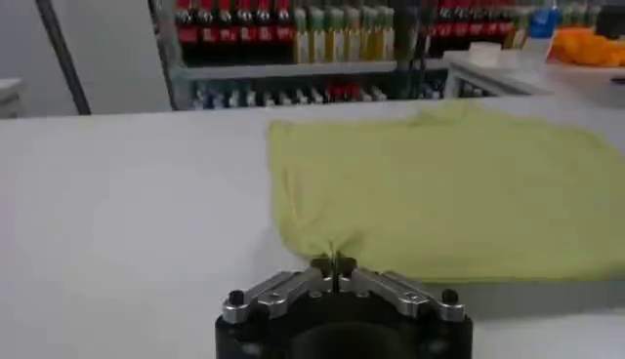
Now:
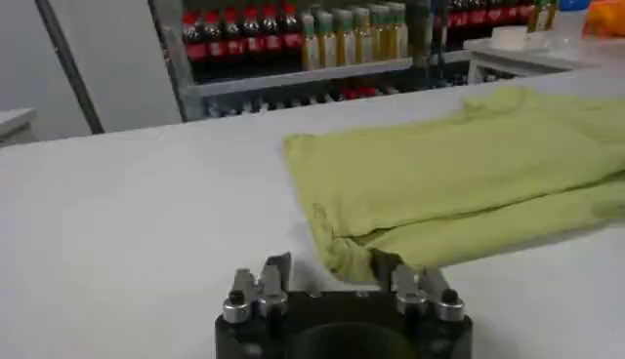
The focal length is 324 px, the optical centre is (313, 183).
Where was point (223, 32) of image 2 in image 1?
[216, 18]
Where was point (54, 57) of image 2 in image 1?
[38, 22]
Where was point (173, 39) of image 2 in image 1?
[165, 18]
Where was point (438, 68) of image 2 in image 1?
[420, 73]
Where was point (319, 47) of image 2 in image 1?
[309, 42]
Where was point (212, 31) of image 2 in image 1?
[205, 16]
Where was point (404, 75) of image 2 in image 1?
[388, 78]
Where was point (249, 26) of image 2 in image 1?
[242, 15]
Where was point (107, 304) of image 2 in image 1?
[112, 267]
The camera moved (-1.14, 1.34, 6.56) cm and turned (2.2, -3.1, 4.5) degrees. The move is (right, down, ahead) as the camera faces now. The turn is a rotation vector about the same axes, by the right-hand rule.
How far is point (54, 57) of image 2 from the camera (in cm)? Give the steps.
Same point in image 1: (38, 22)
Lens distortion: small
With the camera's turn undone = (38, 22) rotated by (-2.2, 3.1, -4.5) degrees = (61, 64)
Shift in x = 61 − 54 = 7 px, too small to triangulate
Depth by eye ≈ 162.3 cm
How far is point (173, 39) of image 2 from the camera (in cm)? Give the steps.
Same point in image 1: (165, 18)
Lens distortion: small
With the camera's turn undone = (165, 18) rotated by (-2.2, 3.1, -4.5) degrees = (177, 48)
Shift in y = 48 − 39 = 9 px, too small to triangulate
Depth by eye ≈ 112.3 cm
